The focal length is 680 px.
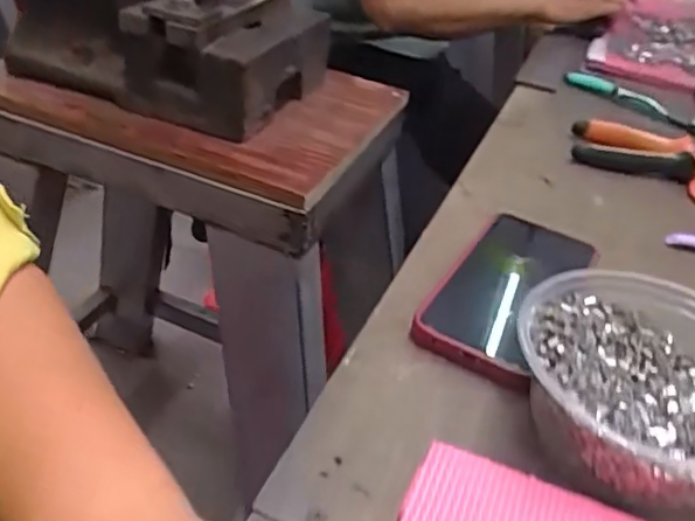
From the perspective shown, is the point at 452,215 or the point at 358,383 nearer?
the point at 358,383

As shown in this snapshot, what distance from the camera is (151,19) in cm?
62.4

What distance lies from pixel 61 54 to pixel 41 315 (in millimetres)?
470

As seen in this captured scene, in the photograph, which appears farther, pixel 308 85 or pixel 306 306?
pixel 308 85

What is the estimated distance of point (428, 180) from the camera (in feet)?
3.776

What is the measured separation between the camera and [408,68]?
1.096 meters

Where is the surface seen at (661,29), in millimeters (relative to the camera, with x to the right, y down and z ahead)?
(459, -336, 1016)

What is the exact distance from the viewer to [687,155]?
624mm

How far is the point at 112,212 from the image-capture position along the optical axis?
1147mm

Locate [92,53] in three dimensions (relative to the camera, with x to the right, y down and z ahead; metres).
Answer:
(-0.254, -0.206, 0.680)

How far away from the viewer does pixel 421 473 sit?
0.302 m

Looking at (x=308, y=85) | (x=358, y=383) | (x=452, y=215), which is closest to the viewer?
(x=358, y=383)

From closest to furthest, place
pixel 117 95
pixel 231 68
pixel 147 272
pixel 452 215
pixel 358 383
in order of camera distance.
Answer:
pixel 358 383, pixel 452 215, pixel 231 68, pixel 117 95, pixel 147 272

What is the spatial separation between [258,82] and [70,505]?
486mm

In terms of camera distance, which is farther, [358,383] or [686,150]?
[686,150]

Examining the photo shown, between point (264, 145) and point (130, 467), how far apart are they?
0.446 metres

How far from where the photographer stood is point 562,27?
1010 millimetres

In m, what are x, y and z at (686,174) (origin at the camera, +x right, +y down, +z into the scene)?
(0.307, -0.077, 0.624)

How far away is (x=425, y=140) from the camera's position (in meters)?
1.114

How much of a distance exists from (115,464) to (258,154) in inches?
17.05

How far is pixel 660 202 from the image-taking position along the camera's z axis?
0.590m

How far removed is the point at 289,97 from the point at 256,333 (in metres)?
0.271

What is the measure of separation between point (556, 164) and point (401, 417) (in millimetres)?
370
